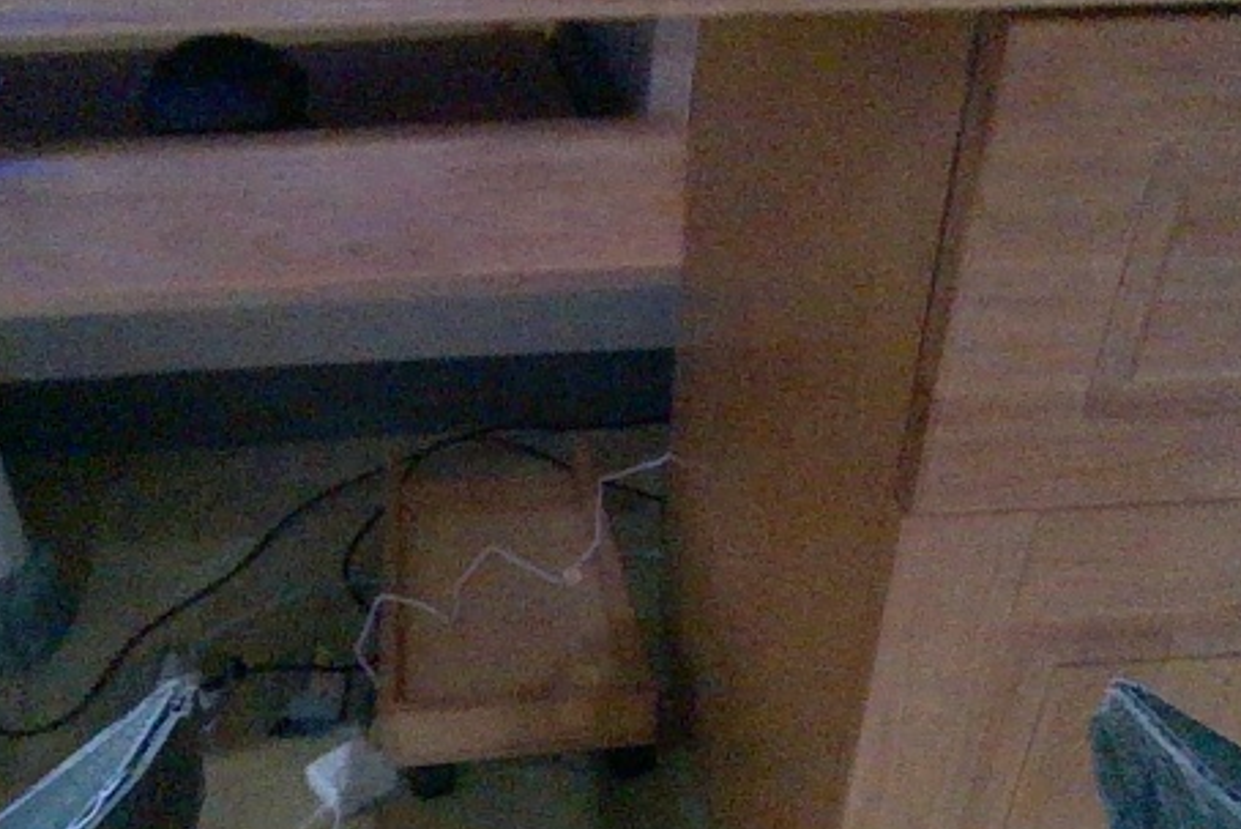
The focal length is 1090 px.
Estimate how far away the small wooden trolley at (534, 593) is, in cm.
116.0
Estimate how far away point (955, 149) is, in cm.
37.7
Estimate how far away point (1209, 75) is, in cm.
35.3
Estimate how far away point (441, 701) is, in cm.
102.6
